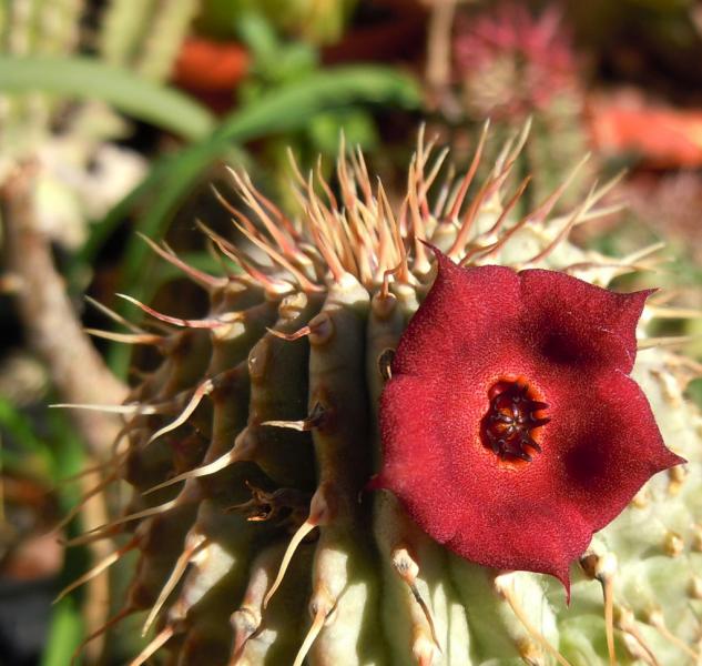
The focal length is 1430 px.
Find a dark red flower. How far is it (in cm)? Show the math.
Location: (519, 415)
Endpoints: (516, 568), (522, 272)
Size in the image = sqrt((522 - 516)^2 + (568 - 272)^2) = 296 px
True size: about 3.1 cm
Depth = focal length * true size / size in the image = 1430 * 3.1 / 296 = 15.0 cm
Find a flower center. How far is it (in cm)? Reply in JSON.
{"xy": [512, 421], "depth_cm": 15.0}
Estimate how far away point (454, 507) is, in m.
0.146
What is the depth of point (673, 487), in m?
0.162
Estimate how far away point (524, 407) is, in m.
0.151
